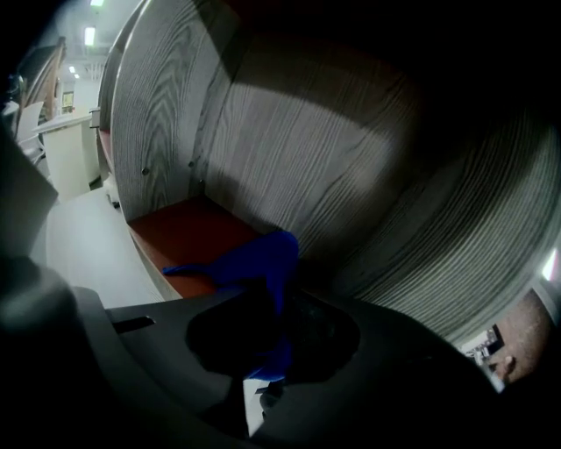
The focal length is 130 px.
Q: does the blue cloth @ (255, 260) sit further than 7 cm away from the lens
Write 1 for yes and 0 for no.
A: 1
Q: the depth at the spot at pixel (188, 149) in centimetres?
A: 14.2
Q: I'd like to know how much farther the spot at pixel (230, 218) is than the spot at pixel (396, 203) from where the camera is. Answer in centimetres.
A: 8.7
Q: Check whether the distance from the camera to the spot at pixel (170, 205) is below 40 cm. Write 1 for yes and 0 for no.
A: 1
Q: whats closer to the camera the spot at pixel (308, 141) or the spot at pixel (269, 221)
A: spot at pixel (308, 141)
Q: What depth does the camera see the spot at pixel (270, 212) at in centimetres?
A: 17.9
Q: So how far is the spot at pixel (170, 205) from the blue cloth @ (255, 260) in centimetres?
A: 15.9
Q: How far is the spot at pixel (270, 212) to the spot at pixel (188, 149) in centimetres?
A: 14.2
